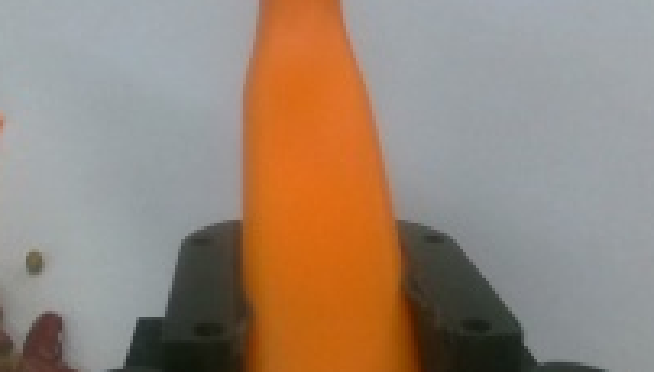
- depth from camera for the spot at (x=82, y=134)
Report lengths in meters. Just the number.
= 0.198
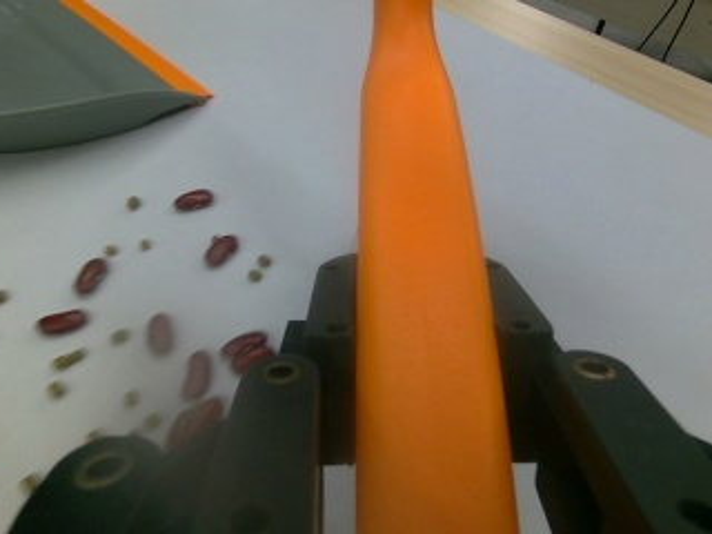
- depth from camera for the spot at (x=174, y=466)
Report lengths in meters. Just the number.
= 0.063
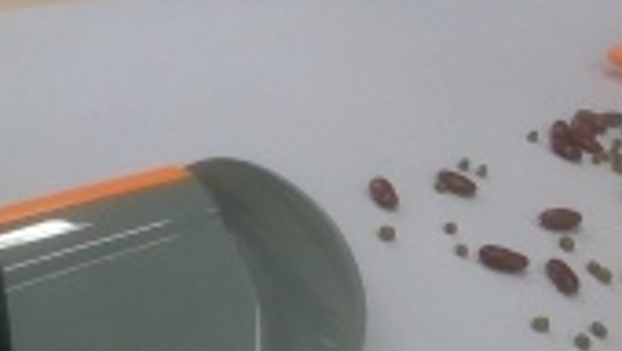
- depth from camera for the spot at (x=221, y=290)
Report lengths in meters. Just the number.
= 0.236
